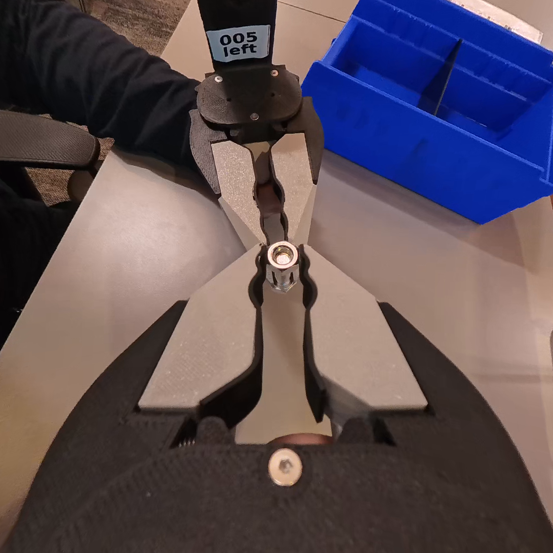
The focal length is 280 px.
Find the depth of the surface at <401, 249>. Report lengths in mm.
330 millimetres
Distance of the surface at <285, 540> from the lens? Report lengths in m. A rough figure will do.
0.04 metres
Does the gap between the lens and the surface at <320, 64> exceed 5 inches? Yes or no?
yes
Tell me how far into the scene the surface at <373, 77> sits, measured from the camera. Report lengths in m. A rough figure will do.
0.43 metres
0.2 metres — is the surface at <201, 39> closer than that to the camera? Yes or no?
no
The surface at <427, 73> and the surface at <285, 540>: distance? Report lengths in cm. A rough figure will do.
54 centimetres
